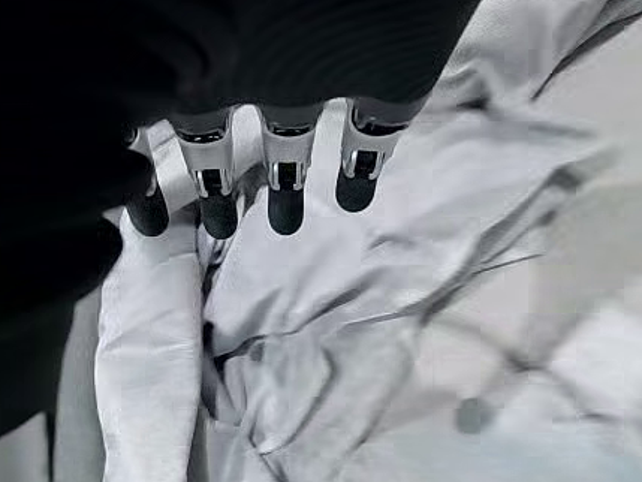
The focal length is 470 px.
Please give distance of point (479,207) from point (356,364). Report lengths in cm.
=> 11.6
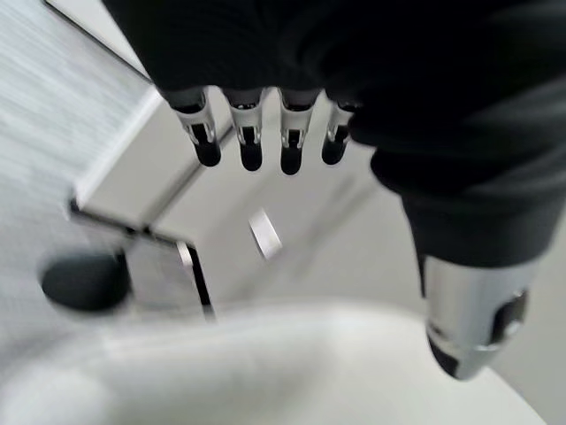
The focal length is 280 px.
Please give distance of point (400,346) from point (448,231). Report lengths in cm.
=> 36.6
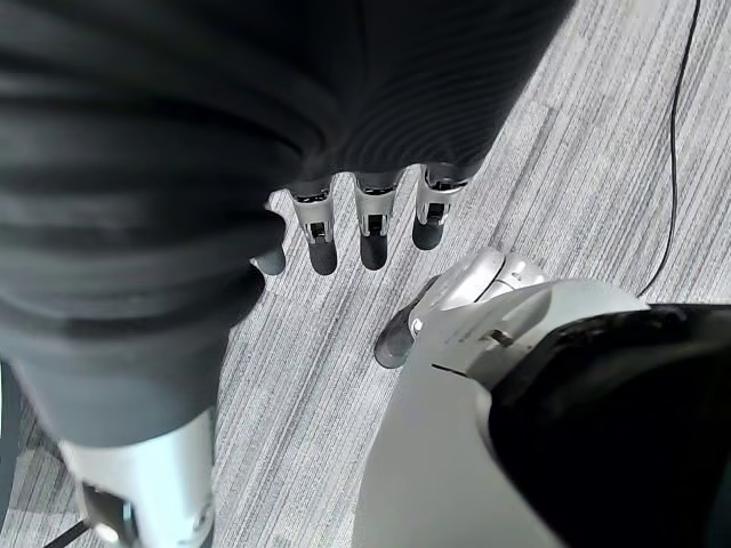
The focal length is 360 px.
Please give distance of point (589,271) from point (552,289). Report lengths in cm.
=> 51.7
